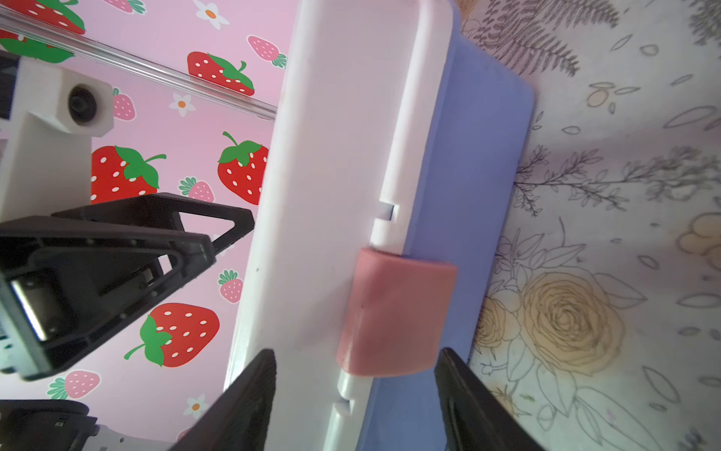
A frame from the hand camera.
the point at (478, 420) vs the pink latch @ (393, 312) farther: the pink latch @ (393, 312)
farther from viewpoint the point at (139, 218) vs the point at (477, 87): the point at (139, 218)
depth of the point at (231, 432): 6.3cm
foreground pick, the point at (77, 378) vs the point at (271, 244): the point at (271, 244)
